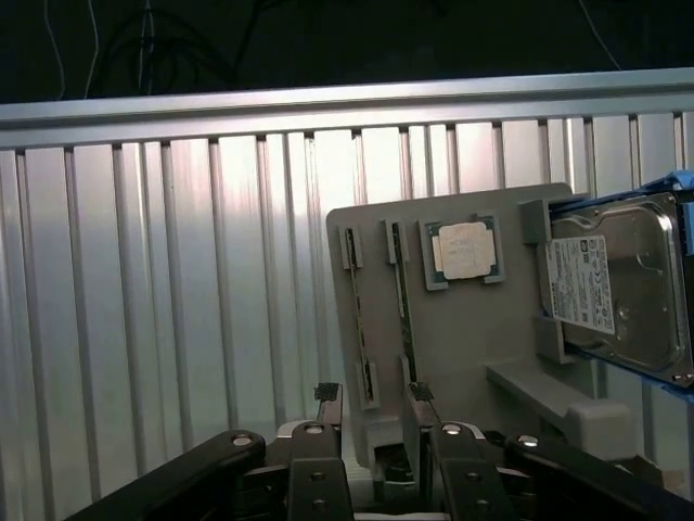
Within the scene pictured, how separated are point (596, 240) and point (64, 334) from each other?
40.4 cm

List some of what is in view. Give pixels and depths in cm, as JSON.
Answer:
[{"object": "hard drive", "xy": [612, 281], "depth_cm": 25.3}]

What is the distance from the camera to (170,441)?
35.2 cm

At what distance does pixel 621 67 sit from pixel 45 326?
146.3cm

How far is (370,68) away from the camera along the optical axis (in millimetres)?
1157

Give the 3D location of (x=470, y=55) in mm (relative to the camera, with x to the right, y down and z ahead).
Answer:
(344, -581, 1173)

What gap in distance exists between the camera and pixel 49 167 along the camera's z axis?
1.140 feet

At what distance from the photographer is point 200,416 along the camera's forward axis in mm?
352

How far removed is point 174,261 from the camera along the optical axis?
0.351m

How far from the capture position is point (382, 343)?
346 millimetres

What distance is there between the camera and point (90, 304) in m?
0.349

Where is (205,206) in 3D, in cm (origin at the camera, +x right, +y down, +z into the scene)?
(-11.6, -4.9, 35.1)

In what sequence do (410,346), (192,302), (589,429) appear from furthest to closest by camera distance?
(192,302) > (410,346) > (589,429)

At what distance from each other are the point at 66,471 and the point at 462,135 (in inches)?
17.00

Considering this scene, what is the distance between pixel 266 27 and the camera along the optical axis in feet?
3.765

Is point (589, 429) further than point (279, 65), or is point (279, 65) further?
point (279, 65)

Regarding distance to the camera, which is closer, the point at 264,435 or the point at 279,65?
the point at 264,435

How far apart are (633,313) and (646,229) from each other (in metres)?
0.049
